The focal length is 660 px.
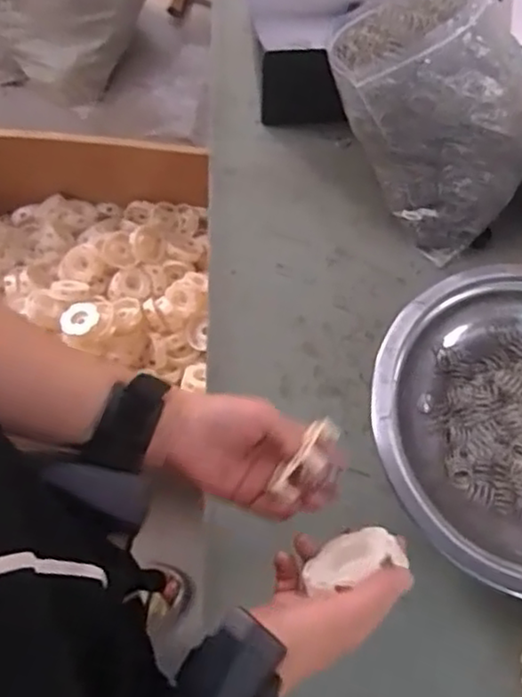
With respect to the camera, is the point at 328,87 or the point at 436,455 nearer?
the point at 436,455

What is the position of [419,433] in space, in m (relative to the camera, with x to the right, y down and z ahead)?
(0.161, 0.081, 0.661)

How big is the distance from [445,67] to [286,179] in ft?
0.795

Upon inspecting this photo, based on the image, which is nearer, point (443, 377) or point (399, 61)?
point (399, 61)

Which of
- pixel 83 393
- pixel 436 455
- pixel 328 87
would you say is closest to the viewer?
pixel 83 393

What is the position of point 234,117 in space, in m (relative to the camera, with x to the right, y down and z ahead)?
(-0.030, -0.293, 0.809)

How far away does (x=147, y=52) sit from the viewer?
5.677ft

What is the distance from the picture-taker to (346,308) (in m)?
0.717

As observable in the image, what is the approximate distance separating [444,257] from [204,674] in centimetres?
52.5

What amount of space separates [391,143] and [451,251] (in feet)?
0.481

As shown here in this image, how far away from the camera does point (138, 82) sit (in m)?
1.662

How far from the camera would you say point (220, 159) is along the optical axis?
773 mm

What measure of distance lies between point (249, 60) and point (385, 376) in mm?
490

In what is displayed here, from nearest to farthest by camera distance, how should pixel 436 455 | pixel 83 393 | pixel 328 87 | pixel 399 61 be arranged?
pixel 83 393, pixel 399 61, pixel 436 455, pixel 328 87

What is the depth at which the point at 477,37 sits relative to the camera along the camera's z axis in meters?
0.578

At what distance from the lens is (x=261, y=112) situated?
789mm

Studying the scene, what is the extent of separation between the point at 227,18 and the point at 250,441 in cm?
65.4

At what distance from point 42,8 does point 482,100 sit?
121.9cm

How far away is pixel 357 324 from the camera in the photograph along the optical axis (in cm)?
70.8

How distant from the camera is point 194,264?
124.3 cm

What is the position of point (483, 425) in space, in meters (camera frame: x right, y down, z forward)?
(0.222, 0.072, 0.650)

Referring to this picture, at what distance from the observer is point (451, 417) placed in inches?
25.95

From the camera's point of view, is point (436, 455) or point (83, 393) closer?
point (83, 393)
